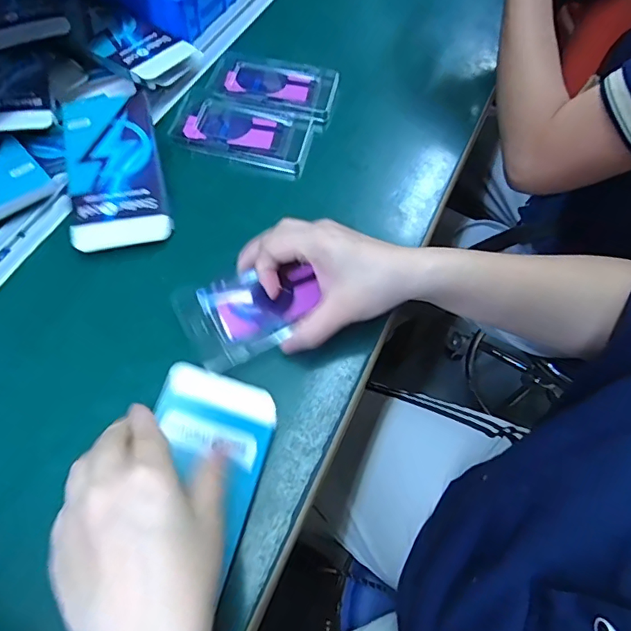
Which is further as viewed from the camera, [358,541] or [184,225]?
[358,541]

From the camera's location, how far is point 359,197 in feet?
1.527

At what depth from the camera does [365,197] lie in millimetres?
464

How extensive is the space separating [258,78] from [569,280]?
0.369 metres

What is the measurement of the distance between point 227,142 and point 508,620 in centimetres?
43.5

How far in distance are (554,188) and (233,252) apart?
30.2 centimetres

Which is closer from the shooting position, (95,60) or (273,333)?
(273,333)

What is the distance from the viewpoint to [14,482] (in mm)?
325

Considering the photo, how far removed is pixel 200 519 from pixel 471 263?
0.250m

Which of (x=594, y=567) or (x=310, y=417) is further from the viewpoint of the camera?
(x=310, y=417)

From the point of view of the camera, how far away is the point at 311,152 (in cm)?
49.8

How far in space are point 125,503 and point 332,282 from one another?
190 mm

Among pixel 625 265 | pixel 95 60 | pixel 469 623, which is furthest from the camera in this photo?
pixel 95 60

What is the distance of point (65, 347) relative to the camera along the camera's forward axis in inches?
14.68

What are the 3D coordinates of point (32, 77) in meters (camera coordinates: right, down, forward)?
(-0.261, -0.220, 0.464)

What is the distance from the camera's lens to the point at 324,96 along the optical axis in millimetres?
526

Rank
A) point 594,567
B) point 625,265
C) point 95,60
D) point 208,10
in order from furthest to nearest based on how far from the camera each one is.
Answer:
1. point 208,10
2. point 95,60
3. point 625,265
4. point 594,567

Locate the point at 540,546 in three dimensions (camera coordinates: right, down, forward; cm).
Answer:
(12.1, 12.3, 25.9)

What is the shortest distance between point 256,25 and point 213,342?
0.569m

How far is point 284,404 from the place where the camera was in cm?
35.6

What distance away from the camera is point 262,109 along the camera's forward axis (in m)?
0.499

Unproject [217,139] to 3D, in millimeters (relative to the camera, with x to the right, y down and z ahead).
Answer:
(-94, -168, 475)

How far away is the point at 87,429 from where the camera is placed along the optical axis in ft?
1.124
